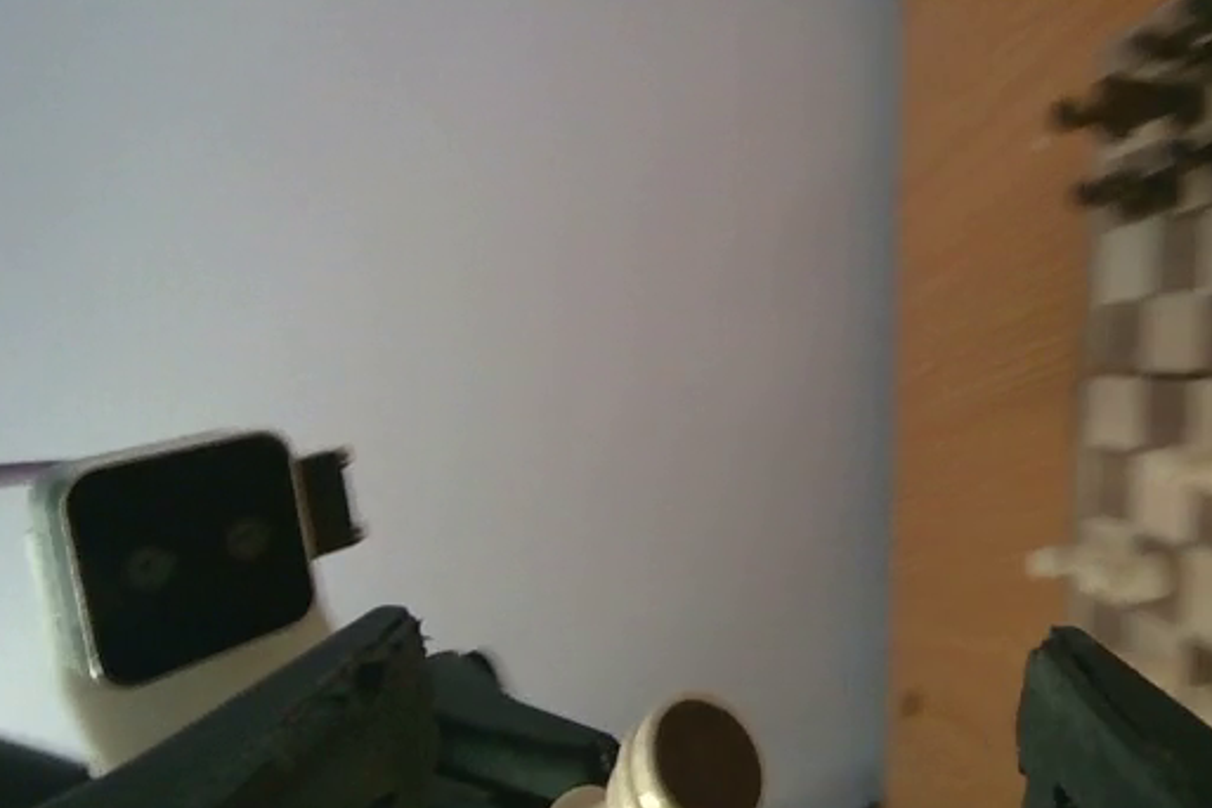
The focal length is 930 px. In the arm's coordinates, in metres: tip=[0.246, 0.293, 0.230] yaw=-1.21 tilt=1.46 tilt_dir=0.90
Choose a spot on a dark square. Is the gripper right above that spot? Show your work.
Dark square: pixel (190, 554)
Where the gripper would land: right of the picture
Error right in the picture ~ -0.088 m
Error up in the picture ~ 0.033 m
Picture right, in the arm's axes = (cos(yaw), sin(yaw)) = (cos(-1.21), sin(-1.21)) = (0.353, -0.936)
Picture up, in the arm's axes = (-sin(yaw), cos(yaw)) = (0.936, 0.353)
Move = error right * picture right + error up * picture up = -0.088 * (0.353, -0.936) + 0.033 * (0.936, 0.353) = (0.000, 0.094) m
New position = tip + move = (0.246, 0.293) + (0.000, 0.094) = (0.246, 0.387) m
Distance to move = sqrt(0.000**2 + 0.094**2) = 0.094 m
Lined up (within 0.02 m)? 0.094 >= 0.02, so no
